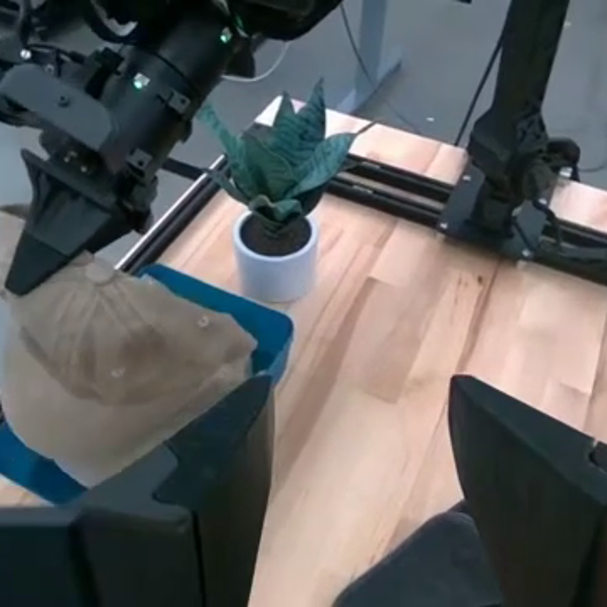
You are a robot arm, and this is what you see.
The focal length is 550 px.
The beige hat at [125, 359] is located 249 mm from the end effector's fingertips.
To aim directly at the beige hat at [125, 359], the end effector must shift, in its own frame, down.
